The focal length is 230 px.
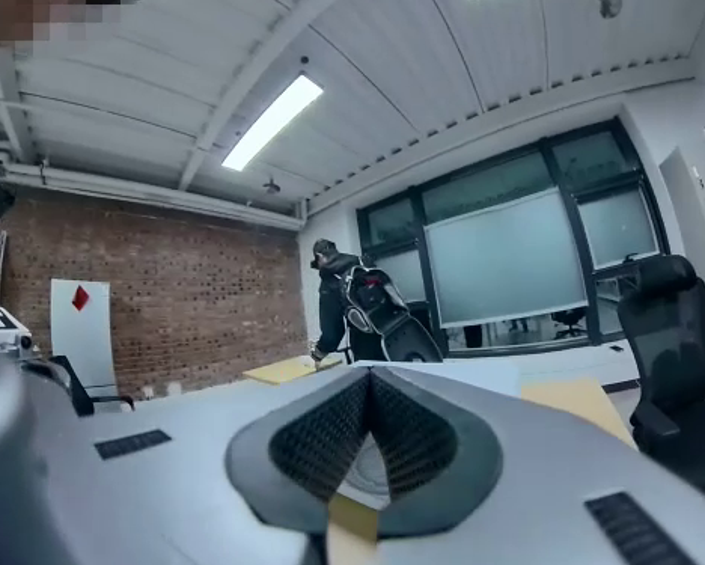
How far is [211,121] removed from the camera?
1433 millimetres

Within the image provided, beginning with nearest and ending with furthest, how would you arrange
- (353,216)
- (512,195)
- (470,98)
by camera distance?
(470,98)
(512,195)
(353,216)

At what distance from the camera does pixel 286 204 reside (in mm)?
3546

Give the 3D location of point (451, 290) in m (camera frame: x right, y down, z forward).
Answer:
(1.174, 0.110, 2.578)

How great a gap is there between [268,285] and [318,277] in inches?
29.56

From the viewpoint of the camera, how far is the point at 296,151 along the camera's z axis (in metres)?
2.260

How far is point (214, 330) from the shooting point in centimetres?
261.7

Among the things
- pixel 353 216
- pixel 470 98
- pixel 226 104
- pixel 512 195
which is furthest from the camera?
pixel 353 216

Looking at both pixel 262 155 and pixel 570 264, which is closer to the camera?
pixel 570 264

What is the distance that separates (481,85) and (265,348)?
156.03 inches

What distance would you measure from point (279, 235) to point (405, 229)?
198.9 cm

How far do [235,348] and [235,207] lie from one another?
1.788 meters

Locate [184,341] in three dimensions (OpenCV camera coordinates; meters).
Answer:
(-1.926, 0.715, 2.325)

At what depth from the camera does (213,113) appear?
1466 millimetres

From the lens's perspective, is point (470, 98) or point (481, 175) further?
point (481, 175)

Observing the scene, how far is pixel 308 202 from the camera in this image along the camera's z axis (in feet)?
11.457

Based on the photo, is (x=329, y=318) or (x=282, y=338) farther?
(x=282, y=338)

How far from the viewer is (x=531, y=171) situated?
6.346 ft

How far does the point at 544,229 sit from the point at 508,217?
0.416 meters

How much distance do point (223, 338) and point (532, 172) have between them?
4.191 m

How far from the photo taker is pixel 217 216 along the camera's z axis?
277.9cm

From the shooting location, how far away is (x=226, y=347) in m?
2.697

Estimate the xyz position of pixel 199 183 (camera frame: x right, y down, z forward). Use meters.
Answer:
(-2.003, -1.218, 2.487)
